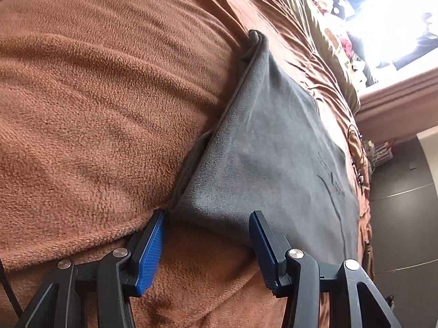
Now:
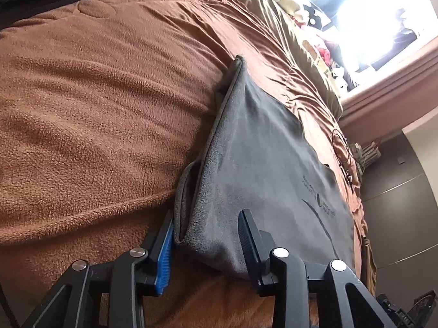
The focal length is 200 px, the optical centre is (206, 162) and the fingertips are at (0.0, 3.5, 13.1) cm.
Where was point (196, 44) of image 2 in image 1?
[203, 14]
